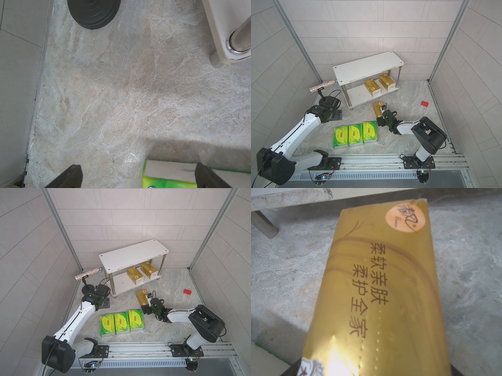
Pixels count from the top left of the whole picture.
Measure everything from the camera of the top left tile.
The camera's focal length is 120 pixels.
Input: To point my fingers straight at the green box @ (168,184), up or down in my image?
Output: Down.
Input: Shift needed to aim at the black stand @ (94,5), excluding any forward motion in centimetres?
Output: 8.6 centimeters left / 12.9 centimeters up.
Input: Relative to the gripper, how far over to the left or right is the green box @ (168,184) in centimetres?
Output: 3.8 centimeters right.
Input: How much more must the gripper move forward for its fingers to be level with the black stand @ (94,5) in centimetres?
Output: 22.5 centimeters.
